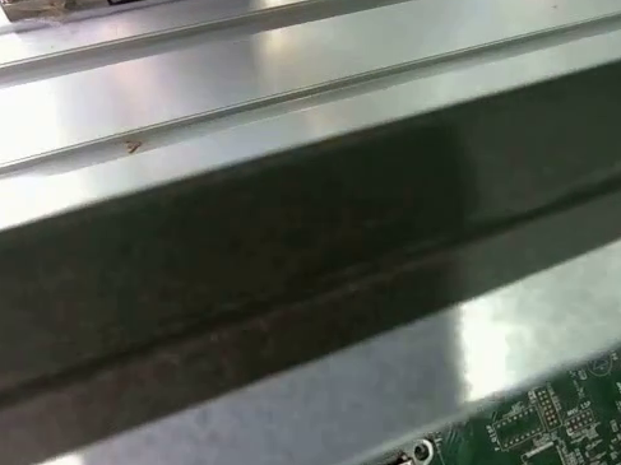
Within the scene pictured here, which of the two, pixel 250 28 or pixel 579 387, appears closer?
pixel 579 387

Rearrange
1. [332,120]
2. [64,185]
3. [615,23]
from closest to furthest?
1. [64,185]
2. [332,120]
3. [615,23]

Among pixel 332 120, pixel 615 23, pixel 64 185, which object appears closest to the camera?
pixel 64 185

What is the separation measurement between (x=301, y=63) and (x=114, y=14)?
0.08m

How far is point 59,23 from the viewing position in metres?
0.20

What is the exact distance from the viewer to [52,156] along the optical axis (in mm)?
190

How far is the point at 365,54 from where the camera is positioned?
22.8 centimetres

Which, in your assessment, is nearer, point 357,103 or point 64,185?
point 64,185

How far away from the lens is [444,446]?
181 millimetres

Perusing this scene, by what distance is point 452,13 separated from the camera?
0.793 ft

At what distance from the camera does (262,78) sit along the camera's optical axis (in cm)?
21.6

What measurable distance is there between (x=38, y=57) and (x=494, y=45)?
0.654 ft

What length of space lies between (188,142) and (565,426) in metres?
0.18

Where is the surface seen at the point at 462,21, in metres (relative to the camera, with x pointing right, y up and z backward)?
(0.071, 0.099, -0.242)

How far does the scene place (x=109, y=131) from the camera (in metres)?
0.20

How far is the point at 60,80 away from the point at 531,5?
21.9 cm

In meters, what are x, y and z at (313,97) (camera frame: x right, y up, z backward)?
(0.001, 0.057, -0.218)

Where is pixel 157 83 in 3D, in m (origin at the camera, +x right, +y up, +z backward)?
(-0.062, 0.061, -0.206)

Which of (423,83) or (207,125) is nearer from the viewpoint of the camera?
(207,125)

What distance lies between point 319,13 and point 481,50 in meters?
0.08

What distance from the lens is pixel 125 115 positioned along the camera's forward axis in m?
0.20

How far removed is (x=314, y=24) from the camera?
0.746 feet

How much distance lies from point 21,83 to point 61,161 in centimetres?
3.7
